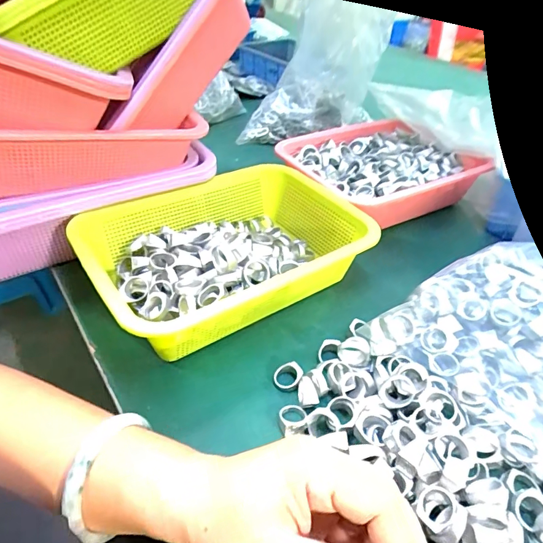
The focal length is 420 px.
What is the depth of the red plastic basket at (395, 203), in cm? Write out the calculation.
Edges: (275, 147), (494, 165)
True span: about 31.2 cm
Apparent span = sqrt((494 - 275)^2 + (165 - 147)^2) = 220 px
Depth = focal length * true span / apparent span = 420 * 31.2 / 220 = 59.6 cm
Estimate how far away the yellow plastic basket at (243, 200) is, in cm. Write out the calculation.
Edges: (117, 324), (357, 207)
True span: about 27.5 cm
Apparent span = sqrt((357 - 117)^2 + (324 - 207)^2) = 267 px
Depth = focal length * true span / apparent span = 420 * 27.5 / 267 = 43.3 cm
